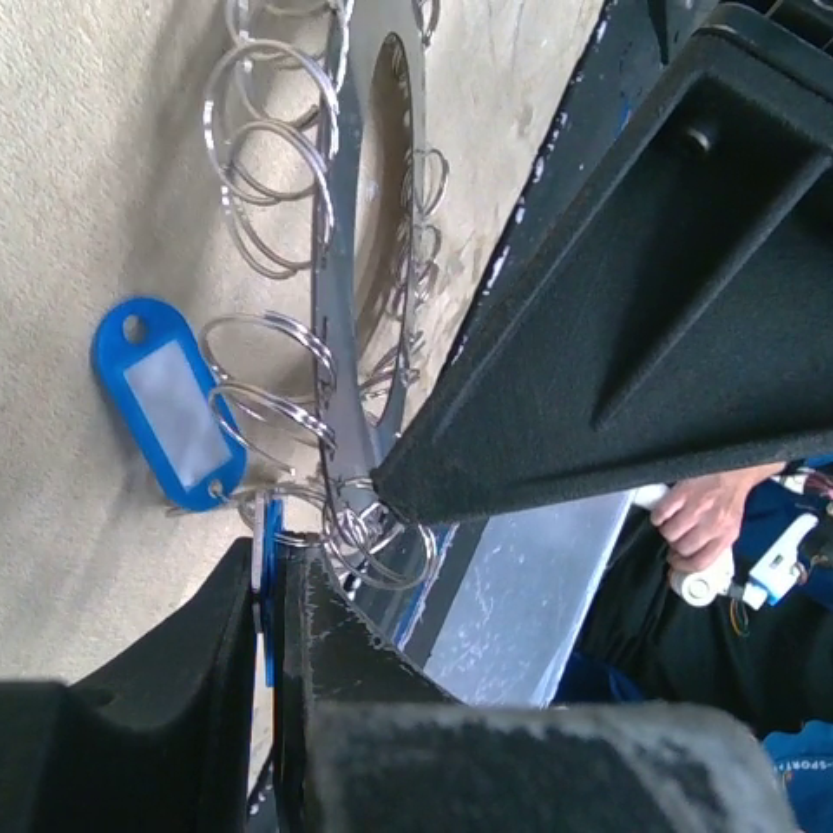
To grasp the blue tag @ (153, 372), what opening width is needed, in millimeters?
~20 millimeters
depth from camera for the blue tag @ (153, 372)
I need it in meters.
~0.151 meters
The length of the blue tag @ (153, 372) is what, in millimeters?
~46 millimeters
